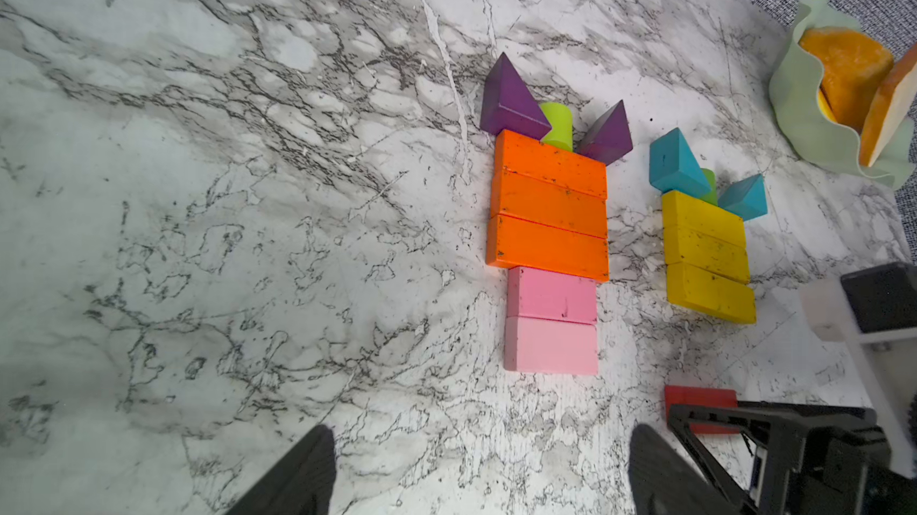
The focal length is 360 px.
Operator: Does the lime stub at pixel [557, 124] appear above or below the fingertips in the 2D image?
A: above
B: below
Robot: A
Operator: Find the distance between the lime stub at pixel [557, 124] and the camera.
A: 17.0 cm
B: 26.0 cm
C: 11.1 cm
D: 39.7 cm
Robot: B
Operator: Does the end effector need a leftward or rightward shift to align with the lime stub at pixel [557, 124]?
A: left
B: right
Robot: B
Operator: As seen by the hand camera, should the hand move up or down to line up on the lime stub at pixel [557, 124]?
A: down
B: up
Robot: B
